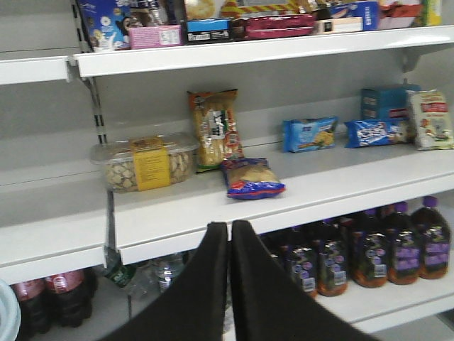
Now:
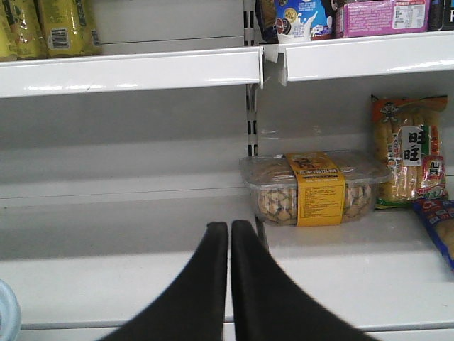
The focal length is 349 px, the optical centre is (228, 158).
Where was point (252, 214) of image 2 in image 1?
[105, 188]
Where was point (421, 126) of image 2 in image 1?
[221, 111]
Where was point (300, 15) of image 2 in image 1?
[104, 35]
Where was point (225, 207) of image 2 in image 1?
[82, 188]
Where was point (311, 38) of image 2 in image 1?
[115, 50]
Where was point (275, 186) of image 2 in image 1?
[116, 160]
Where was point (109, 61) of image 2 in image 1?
out of view
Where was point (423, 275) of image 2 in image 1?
[213, 203]
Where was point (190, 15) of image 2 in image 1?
[31, 31]
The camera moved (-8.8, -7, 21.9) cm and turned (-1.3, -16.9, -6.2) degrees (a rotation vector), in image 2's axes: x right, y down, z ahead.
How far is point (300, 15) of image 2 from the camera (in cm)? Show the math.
Match in image 1: (104, 35)
Lens distortion: small
Without the rotation = (104, 35) rotated by (1.3, 16.9, 6.2) degrees = (225, 26)
Parallax in x = 225 - 300 = -75 px
Pixels from centre = 225 - 228 = -3 px
Depth = (focal length · move right - pixels from centre · move ahead) / parallax = (349 · (-8.8) - (-3) · 21.9) / (-75) = (-3071.2 - (-65.7)) / (-75) = -3005.5 / (-75) = 40.1 cm
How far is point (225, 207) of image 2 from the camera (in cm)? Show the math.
Match in image 1: (82, 188)
Lens distortion: small
Without the rotation = (82, 188) rotated by (1.3, 16.9, 6.2) degrees = (191, 169)
Parallax in y = 169 - 207 = -38 px
Pixels from centre = 169 - 158 = 11 px
Depth = (focal length · move down - pixels from centre · move ahead) / parallax = (349 · (-7) - 11 · 21.9) / (-38) = (-2443 - 240.9) / (-38) = -2683.9 / (-38) = 70.6 cm
